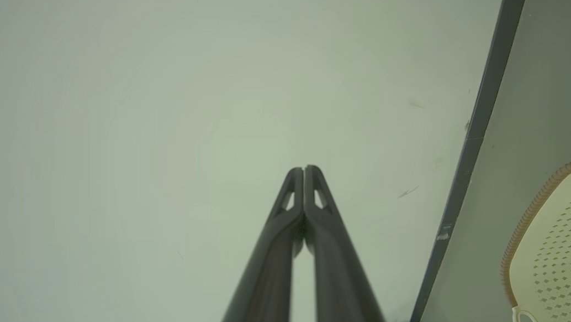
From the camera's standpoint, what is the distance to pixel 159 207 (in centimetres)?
59.0

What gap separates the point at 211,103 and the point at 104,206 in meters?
0.323

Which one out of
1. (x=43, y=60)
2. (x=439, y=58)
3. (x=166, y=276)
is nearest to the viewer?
(x=43, y=60)

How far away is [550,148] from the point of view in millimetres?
417

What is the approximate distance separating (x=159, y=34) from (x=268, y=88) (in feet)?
0.666

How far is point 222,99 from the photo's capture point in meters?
0.511

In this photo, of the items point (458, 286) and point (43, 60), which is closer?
point (43, 60)

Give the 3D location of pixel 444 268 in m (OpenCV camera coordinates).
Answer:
(0.460, 0.309, 0.762)

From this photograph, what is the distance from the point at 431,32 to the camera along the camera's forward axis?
502mm

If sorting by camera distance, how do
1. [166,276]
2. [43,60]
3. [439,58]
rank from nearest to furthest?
[43,60] < [439,58] < [166,276]

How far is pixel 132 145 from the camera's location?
1.713ft

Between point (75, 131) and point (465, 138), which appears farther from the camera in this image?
point (465, 138)

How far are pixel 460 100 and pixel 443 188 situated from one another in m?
0.218

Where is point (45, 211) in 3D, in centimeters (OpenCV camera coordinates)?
(-50.0, 10.5, 55.8)

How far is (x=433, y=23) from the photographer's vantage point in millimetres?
493

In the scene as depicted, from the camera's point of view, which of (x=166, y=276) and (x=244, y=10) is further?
(x=166, y=276)

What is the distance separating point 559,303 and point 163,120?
0.705 m

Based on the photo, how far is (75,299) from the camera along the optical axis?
2.218 feet

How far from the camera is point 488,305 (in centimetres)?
59.8

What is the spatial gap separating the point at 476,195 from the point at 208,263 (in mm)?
660

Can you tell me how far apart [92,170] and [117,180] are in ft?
0.157

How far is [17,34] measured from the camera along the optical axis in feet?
1.380

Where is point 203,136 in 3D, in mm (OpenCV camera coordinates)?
(-159, -48, 535)
